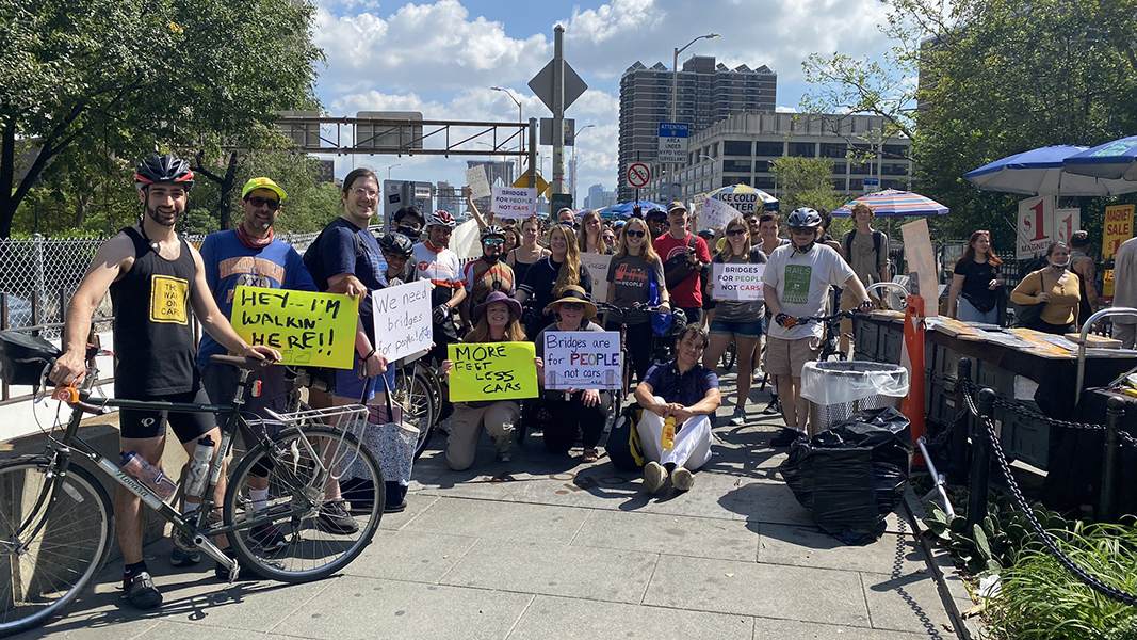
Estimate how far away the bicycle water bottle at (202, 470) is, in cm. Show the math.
Endpoints: (208, 435), (192, 496)
Physical size ≈ 31.9 cm
Size in pixels = sqrt((208 - 192)^2 + (496 - 435)^2) = 63 px
Focal length ≈ 840 px
Depth = focal length * physical size / size in pixels = 840 * 31.9 / 63 = 425.3 cm
